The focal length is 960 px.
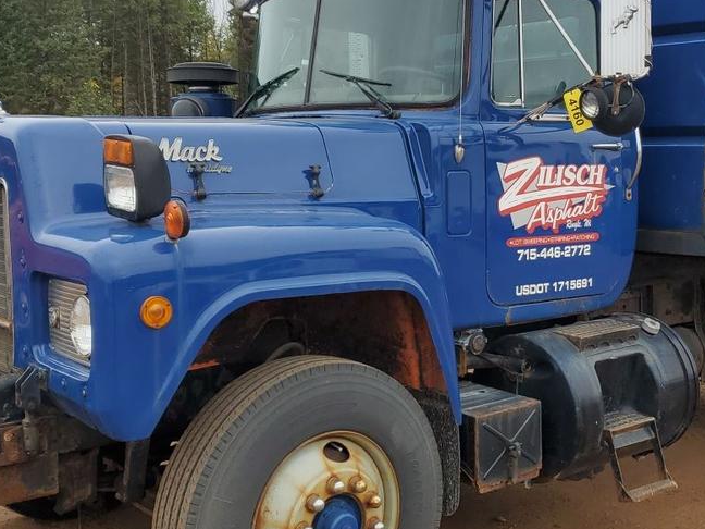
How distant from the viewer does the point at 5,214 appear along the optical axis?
10.9 feet

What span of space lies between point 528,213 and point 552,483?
1896 millimetres

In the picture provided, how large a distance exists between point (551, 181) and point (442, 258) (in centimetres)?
72

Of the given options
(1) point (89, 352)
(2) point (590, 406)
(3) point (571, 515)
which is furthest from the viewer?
(3) point (571, 515)

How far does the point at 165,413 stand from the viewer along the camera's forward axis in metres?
3.69

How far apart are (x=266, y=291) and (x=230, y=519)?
2.45 feet

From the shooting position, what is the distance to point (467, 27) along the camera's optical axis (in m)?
4.02

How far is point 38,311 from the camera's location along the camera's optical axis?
3.18m

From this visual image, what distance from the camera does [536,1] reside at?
4200 mm

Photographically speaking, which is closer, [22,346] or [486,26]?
[22,346]

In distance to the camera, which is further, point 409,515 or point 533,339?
point 533,339

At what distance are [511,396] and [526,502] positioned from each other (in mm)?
1249

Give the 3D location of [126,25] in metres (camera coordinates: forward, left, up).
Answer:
(54.04, 12.56, 13.33)

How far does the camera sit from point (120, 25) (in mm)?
54343

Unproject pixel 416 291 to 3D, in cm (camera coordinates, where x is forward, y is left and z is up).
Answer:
(349, -23, -10)

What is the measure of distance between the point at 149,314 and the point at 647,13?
240 centimetres

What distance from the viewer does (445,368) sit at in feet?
12.0

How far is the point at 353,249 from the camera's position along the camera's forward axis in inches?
132

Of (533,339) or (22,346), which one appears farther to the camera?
(533,339)

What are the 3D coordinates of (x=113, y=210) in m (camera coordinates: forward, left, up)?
(3.16, 0.78, 0.18)

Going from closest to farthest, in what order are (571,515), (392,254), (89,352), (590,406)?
1. (89,352)
2. (392,254)
3. (590,406)
4. (571,515)

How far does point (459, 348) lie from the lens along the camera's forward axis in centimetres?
423

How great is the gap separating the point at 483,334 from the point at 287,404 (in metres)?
1.37
